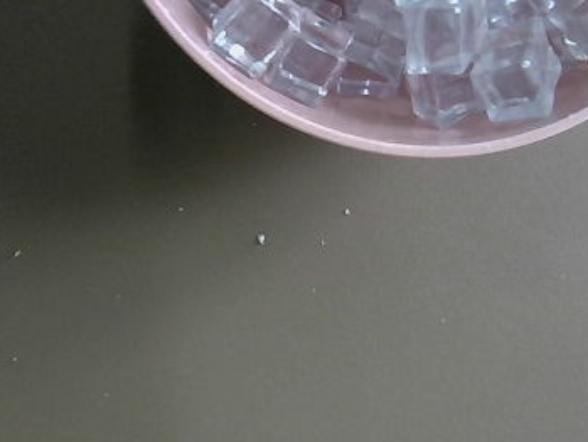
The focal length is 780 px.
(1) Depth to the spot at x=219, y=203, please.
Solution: 32.4 cm.
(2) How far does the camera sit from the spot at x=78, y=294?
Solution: It's 32.4 cm away.
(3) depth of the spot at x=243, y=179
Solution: Estimated at 32.3 cm.
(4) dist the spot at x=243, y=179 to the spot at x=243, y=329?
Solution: Straight line: 6.3 cm.
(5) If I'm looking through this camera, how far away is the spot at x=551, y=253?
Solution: Estimated at 32.9 cm.
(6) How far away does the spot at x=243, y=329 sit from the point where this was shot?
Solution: The camera is 32.7 cm from the spot at x=243, y=329.
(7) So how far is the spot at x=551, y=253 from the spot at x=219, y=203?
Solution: Just about 14.3 cm.
